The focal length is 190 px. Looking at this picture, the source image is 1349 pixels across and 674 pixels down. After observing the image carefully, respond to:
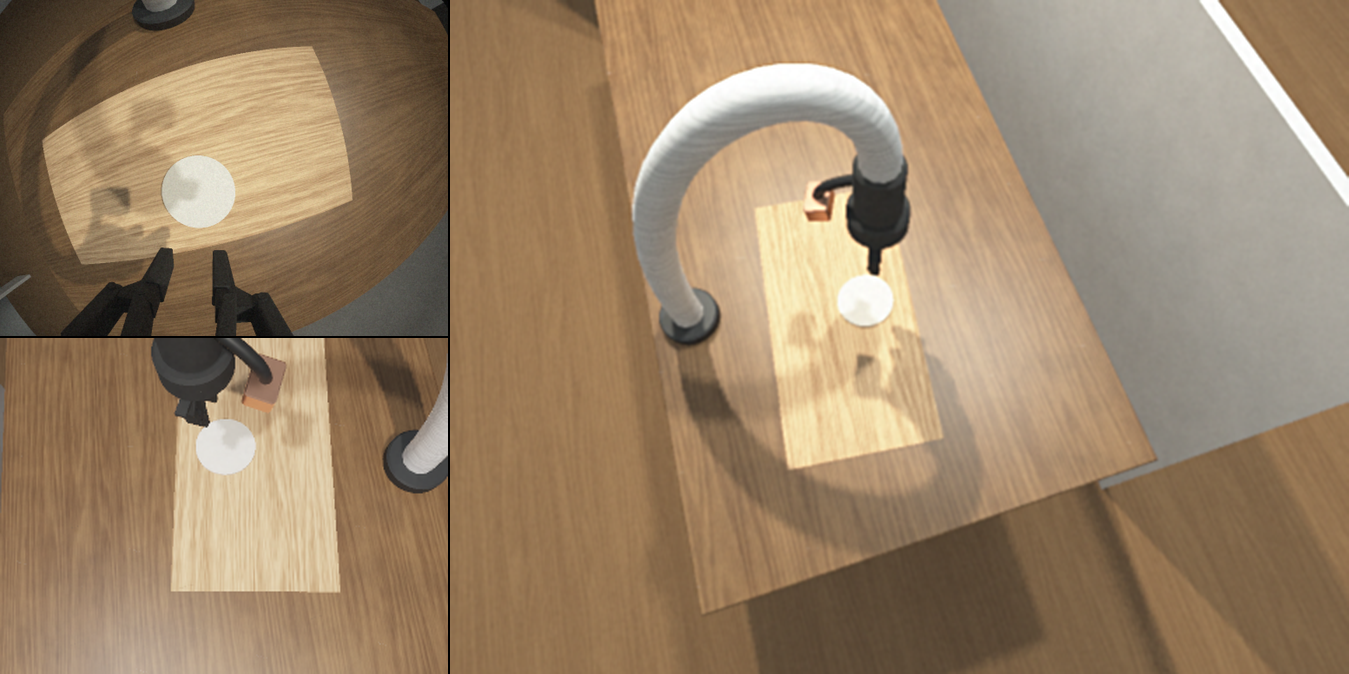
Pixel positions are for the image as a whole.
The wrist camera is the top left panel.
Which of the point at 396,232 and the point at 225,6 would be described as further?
the point at 396,232

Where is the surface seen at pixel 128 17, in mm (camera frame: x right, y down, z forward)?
(-136, -237, 195)

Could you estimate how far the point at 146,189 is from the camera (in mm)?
214

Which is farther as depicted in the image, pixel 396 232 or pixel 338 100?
pixel 396 232

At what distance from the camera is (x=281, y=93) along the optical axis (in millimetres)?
212

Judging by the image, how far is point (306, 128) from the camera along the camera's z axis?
21.6cm

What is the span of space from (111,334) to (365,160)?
58.7cm

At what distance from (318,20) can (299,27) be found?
0.047m

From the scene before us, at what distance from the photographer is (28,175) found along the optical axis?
203 millimetres

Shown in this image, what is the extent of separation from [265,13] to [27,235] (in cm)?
222.5

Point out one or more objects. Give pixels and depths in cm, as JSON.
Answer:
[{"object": "coaster", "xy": [198, 191], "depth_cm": 21.2}]

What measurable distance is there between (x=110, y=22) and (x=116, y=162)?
0.233m

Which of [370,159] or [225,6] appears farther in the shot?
[370,159]

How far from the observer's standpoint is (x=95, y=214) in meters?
0.213

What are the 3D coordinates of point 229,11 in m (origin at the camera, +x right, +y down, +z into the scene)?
(0.015, -0.223, 0.201)

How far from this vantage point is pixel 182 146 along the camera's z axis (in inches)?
8.34

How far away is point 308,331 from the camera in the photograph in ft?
1.126

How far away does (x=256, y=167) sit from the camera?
0.711 ft
